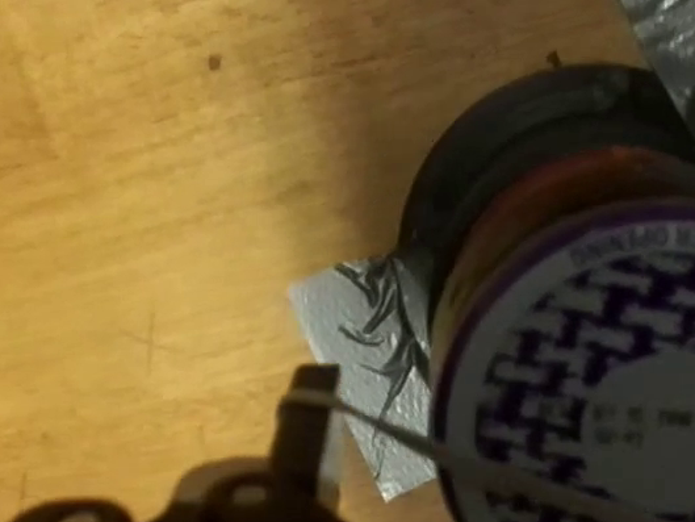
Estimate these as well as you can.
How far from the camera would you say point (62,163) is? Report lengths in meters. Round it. Roughly 0.28 meters.
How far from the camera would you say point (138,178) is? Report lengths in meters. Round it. Roughly 0.28 meters.
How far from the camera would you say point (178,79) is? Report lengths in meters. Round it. Roughly 0.27 meters.
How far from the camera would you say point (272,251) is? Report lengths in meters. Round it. Roughly 0.28 meters.
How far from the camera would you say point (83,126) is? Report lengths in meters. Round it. Roughly 0.28 meters.
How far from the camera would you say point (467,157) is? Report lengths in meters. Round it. Roughly 0.25 meters.
